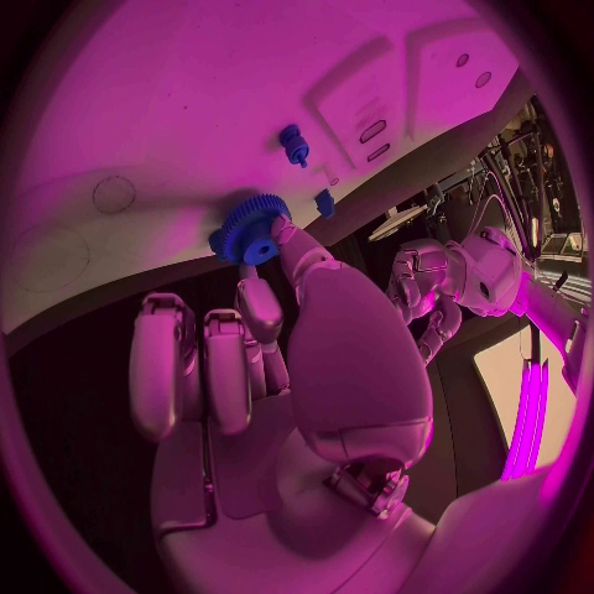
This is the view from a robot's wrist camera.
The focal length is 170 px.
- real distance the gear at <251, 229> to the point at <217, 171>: 4.3 centimeters
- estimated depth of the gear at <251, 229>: 11.9 centimeters
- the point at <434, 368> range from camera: 167.6 centimeters
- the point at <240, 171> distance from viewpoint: 9.6 centimeters
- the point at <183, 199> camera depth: 8.7 centimeters
